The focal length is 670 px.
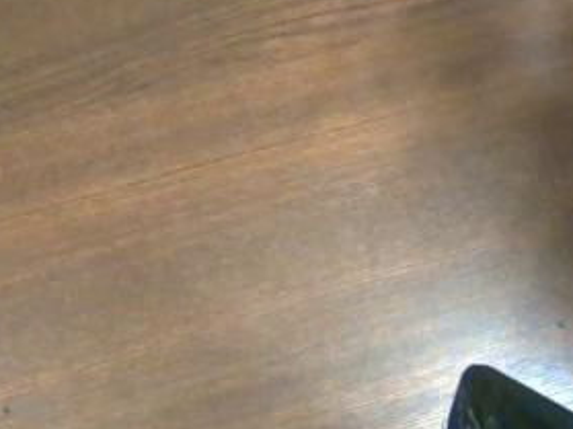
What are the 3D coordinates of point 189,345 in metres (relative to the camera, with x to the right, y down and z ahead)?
(-0.064, 0.086, 0.440)

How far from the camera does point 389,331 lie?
0.470 metres

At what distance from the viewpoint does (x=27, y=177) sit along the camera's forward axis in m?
0.423

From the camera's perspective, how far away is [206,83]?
0.454m

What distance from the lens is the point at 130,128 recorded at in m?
0.441

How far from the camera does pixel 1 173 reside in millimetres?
419

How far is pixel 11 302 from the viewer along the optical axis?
16.36 inches

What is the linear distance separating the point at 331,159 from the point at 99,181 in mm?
159

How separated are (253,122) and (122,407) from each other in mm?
208

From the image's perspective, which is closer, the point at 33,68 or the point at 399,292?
the point at 33,68

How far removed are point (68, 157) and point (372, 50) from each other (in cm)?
22.5

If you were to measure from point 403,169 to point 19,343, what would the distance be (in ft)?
0.928

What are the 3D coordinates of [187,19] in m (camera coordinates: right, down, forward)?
(-0.068, -0.136, 0.455)

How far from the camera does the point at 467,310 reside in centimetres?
48.3

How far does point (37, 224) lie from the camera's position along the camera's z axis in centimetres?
42.3

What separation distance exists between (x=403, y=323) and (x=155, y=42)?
253 mm

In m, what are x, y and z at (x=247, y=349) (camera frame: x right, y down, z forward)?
(-0.027, 0.088, 0.449)

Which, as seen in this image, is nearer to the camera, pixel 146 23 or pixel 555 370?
pixel 146 23

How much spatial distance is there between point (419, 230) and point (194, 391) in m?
0.185

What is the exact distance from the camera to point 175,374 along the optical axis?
437 mm

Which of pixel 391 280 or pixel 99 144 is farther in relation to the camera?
pixel 391 280
